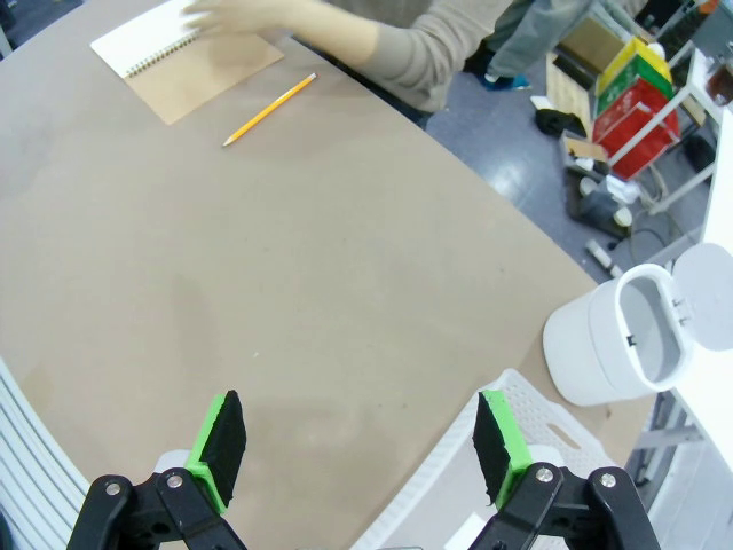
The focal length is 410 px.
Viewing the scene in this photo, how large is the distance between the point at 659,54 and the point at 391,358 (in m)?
2.479

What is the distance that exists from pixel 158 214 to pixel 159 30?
36.0 cm

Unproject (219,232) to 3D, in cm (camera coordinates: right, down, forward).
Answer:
(-16.4, -5.9, 44.2)

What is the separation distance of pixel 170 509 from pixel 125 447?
35.4cm

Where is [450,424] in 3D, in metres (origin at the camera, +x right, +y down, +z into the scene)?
(0.089, 0.148, 0.421)

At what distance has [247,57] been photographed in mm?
537

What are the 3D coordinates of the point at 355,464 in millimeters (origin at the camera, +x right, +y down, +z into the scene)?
(-11, 179, 390)

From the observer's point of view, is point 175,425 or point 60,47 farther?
point 60,47

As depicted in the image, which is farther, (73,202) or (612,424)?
(612,424)

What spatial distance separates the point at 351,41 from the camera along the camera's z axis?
46.9cm

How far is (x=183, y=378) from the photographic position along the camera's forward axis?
38.3 centimetres

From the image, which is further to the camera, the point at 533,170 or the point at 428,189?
the point at 533,170

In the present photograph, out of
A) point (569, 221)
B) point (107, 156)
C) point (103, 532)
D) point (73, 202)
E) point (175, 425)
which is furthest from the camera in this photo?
point (569, 221)

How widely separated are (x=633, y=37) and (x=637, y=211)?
1049 millimetres

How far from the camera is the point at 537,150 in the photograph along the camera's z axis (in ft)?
5.959

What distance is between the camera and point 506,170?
173.0cm

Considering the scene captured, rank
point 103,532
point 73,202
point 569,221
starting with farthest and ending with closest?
1. point 569,221
2. point 73,202
3. point 103,532

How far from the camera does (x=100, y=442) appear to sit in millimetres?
341

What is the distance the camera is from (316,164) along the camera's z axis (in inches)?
19.49

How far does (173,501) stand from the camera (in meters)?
0.078

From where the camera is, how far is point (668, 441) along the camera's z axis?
85.9cm

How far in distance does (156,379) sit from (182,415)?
4.5 centimetres

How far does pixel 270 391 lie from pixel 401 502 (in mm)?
168
